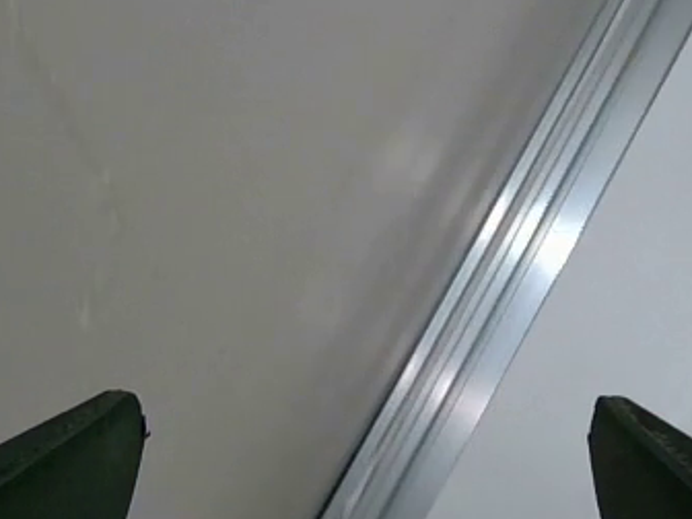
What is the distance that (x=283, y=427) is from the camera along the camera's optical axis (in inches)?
19.26

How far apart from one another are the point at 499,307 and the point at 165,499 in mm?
236

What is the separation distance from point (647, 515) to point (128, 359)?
30.1 cm

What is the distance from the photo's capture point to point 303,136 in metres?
0.406

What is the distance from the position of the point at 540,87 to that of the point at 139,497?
1.189 ft

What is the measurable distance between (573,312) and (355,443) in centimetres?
18.2

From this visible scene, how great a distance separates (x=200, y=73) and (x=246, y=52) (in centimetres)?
2.5

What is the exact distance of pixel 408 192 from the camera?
490 millimetres

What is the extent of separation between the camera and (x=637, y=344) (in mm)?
458

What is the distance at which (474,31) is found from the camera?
478mm

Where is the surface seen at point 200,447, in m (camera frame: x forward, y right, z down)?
(0.440, -0.079, 0.103)

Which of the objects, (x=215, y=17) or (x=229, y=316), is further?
(x=229, y=316)

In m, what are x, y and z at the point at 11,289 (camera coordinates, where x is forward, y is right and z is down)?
(0.316, -0.128, 0.012)

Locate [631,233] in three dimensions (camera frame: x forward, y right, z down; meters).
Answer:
(0.483, 0.173, -0.015)

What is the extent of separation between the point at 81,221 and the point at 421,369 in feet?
0.927

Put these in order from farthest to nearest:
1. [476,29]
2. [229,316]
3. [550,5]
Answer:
[550,5] > [476,29] > [229,316]

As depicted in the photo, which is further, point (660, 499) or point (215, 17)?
point (215, 17)

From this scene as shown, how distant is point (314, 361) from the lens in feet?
1.589

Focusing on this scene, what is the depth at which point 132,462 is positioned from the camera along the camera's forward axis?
0.149m

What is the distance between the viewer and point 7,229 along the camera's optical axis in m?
0.306

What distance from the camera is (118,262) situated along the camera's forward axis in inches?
13.79

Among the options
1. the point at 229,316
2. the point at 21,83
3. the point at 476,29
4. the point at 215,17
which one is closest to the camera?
the point at 21,83
